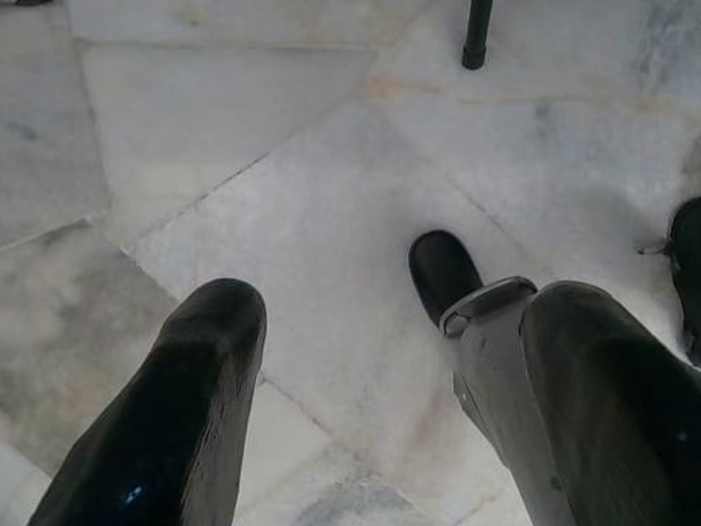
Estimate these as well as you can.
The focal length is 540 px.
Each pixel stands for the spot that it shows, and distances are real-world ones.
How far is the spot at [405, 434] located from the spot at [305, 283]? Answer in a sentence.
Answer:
Between the spot at [405, 434] and the spot at [305, 283], the distance is 21 centimetres.
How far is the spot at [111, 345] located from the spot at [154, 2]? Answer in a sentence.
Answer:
Between the spot at [111, 345] and the spot at [154, 2], the distance is 39 centimetres.
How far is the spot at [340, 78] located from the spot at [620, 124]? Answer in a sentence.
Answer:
Between the spot at [340, 78] and the spot at [620, 124], the distance is 31 centimetres.
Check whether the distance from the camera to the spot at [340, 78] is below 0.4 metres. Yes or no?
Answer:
No
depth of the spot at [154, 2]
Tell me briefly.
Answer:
The spot at [154, 2] is at a depth of 58 centimetres.
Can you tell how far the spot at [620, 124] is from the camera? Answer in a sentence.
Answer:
The distance from the camera to the spot at [620, 124] is 58 centimetres.
